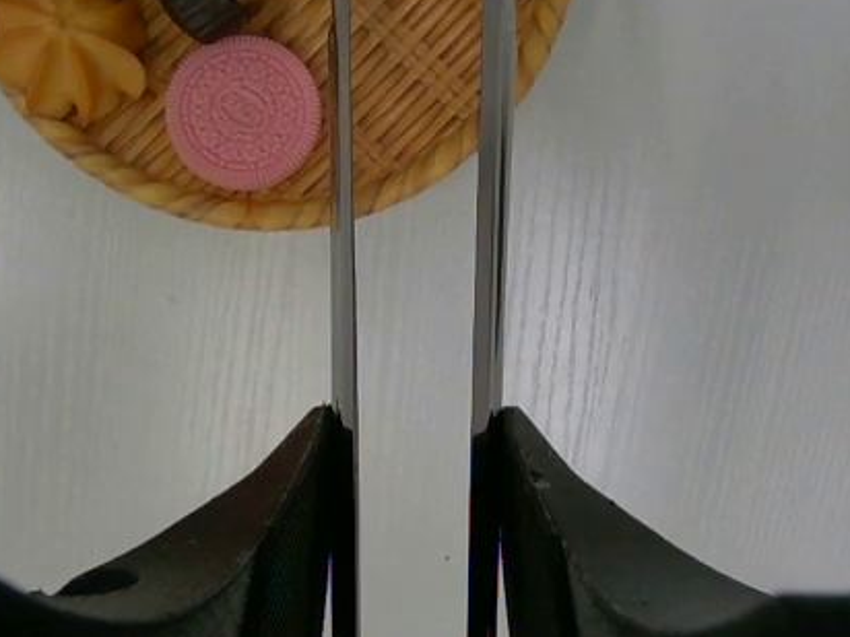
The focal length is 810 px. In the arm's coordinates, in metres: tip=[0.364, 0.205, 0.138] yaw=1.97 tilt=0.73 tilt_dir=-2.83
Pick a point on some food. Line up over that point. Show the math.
Food: at (67, 42)
Going straight down, the gripper lands at: (392, 316)
Gap right in the picture ≈ -0.088 m
Gap up in the picture ≈ 0.080 m
Picture right, in the arm's axes = (cos(yaw), sin(yaw)) = (cos(1.97), sin(1.97)) = (-0.389, 0.921)
Picture up, in the arm's axes = (-sin(yaw), cos(yaw)) = (-0.921, -0.389)
Move = gap right × picture right + gap up × picture up = -0.088 × (-0.389, 0.921) + 0.080 × (-0.921, -0.389) = (-0.039, -0.112) m
Target = tip + move = (0.364, 0.205) + (-0.039, -0.112) = (0.325, 0.093) m
Distance to move = √((-0.039)² + (-0.112)²) = 0.119 m
Lined up already (within 0.02 m)? 0.119 ≥ 0.02, so no
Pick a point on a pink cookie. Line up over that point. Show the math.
Pink cookie: at (244, 99)
Going straight down, the gripper lands at: (392, 316)
Gap right in the picture ≈ -0.042 m
Gap up in the picture ≈ 0.067 m
Picture right, in the arm's axes = (cos(yaw), sin(yaw)) = (cos(1.97), sin(1.97)) = (-0.389, 0.921)
Picture up, in the arm's axes = (-sin(yaw), cos(yaw)) = (-0.921, -0.389)
Move = gap right × picture right + gap up × picture up = -0.042 × (-0.389, 0.921) + 0.067 × (-0.921, -0.389) = (-0.045, -0.065) m
Target = tip + move = (0.364, 0.205) + (-0.045, -0.065) = (0.319, 0.140) m
Distance to move = √((-0.045)² + (-0.065)²) = 0.079 m
Lined up already (within 0.02 m)? 0.079 ≥ 0.02, so no
